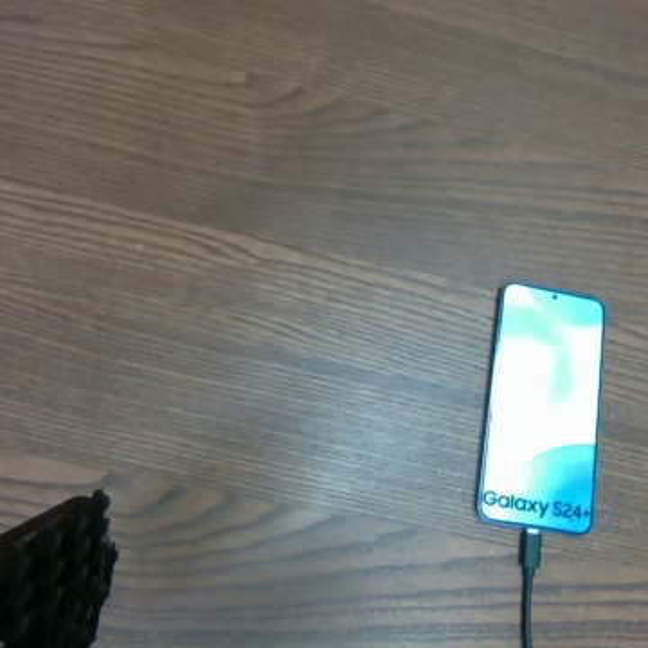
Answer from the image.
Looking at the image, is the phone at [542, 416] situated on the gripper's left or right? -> Right
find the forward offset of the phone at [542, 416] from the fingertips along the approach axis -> 9.7 inches
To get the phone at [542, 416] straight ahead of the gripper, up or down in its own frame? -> Down
